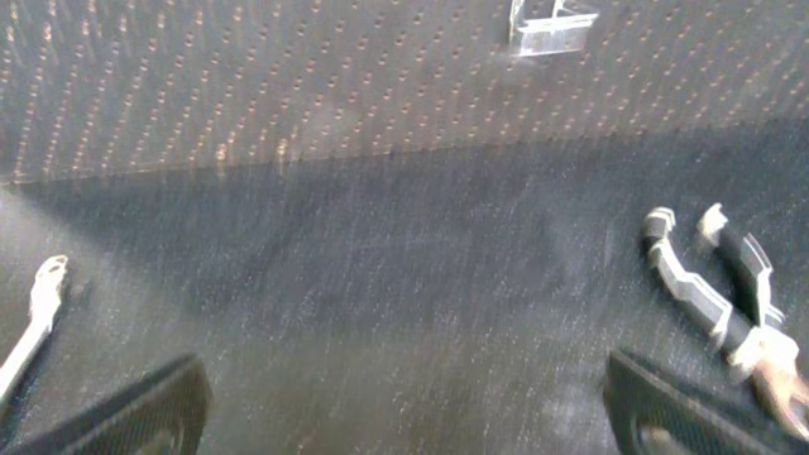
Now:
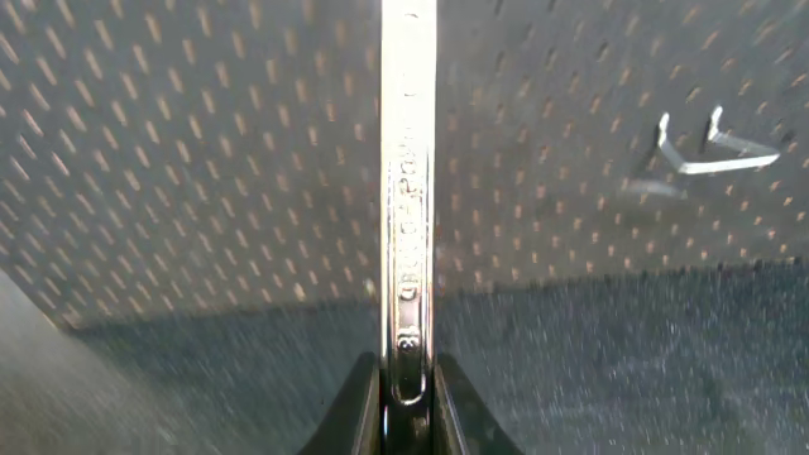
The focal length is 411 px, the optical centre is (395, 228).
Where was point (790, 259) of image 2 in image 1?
[638, 133]
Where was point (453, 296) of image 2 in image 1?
[354, 156]
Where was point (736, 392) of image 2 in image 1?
[559, 226]
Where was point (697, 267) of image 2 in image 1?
[564, 136]
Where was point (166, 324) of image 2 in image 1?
[99, 179]
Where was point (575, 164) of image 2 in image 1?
[449, 29]
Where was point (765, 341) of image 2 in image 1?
[595, 191]
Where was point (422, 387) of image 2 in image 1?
on the gripper
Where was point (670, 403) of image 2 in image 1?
[508, 234]
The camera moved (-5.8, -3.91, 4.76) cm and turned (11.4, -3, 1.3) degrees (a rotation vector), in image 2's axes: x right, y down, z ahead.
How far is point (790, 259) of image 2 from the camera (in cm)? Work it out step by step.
Same point in image 1: (638, 133)
Lens distortion: small
With the camera's turn undone = (638, 133) rotated by (-11.4, 3, -1.3) degrees = (659, 209)
Disparity in x = 659 - 790 = -131 px
Pixels from centre = 659 - 395 = 264 px
Depth = (focal length * move right - pixels from centre * move ahead) / disparity = (411 * (-5.8) - 264 * 4.76) / (-131) = (-2383.8 - 1256.64) / (-131) = -3640.44 / (-131) = 27.8 cm
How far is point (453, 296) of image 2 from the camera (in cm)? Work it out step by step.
Same point in image 1: (354, 156)
Lens distortion: small
With the camera's turn undone = (354, 156) rotated by (-11.4, 3, -1.3) degrees = (375, 239)
Disparity in x = 375 - 453 = -78 px
Pixels from centre = 375 - 395 = -20 px
Depth = (focal length * move right - pixels from centre * move ahead) / disparity = (411 * (-5.8) - (-20) * 4.76) / (-78) = (-2383.8 - (-95.2)) / (-78) = -2288.6 / (-78) = 29.3 cm
